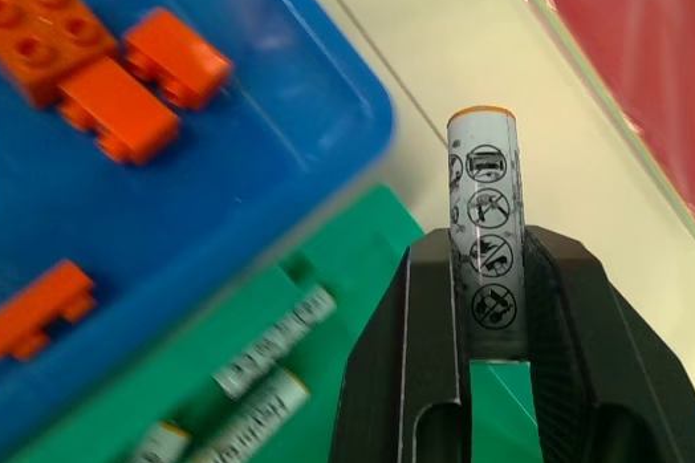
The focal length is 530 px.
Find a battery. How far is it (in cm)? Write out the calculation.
Pixel: (280, 396)
Edges: (225, 424), (255, 452)
Apparent size = sqrt((255 - 225)**2 + (452 - 424)**2) = 41 px
True size ~ 1.4 cm
Distance = focal length * true size / apparent size = 530 * 1.4 / 41 = 18.1 cm
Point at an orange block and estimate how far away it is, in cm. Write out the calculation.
Pixel: (167, 53)
Edges: (133, 28), (213, 92)
Apparent size = sqrt((213 - 133)**2 + (92 - 28)**2) = 102 px
True size ~ 3.5 cm
Distance = focal length * true size / apparent size = 530 * 3.5 / 102 = 18.2 cm
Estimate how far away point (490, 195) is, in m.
0.094
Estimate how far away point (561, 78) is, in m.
0.315
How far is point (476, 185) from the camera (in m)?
0.095
